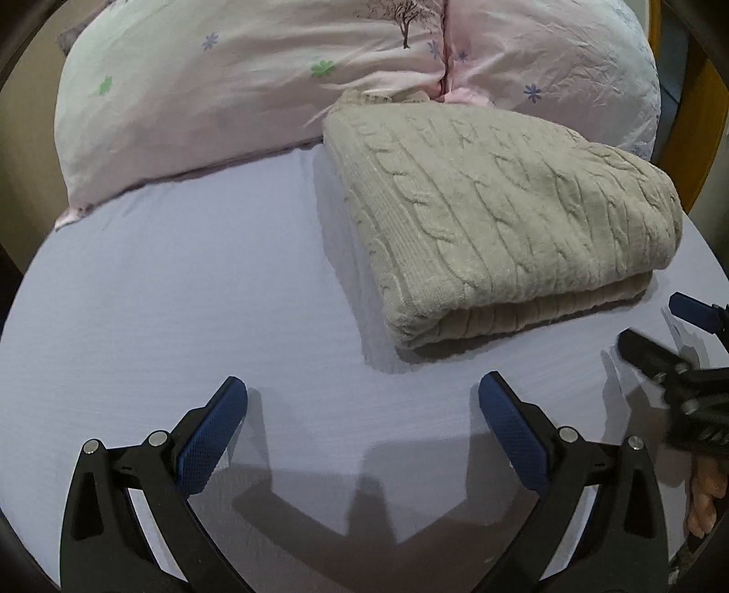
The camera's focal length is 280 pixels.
### Give the pixel coordinates of a lilac bed sheet.
(x=182, y=292)

### What's the camera depth reading for the spot at (x=564, y=231) (centimetres)? Digits only.
10.8

